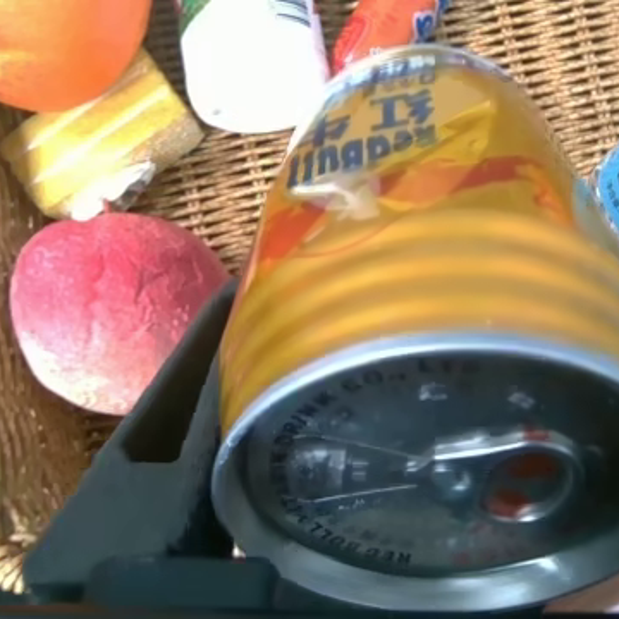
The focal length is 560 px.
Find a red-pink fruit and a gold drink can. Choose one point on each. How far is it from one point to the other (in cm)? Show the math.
Red-pink fruit: at (117, 275), depth ≈ 17.0 cm
Gold drink can: at (454, 473), depth ≈ 7.9 cm
Difference in the image plane ≈ 9.6 cm
Depth difference = 17.0 − 7.9 = 9.1 cm
Total distance = √(difference in the image plane² + depth difference²) = √(9.6² + 9.1²) = 13.2 cm
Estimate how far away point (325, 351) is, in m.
0.067
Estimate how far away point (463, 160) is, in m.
0.082
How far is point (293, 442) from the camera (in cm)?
7.6
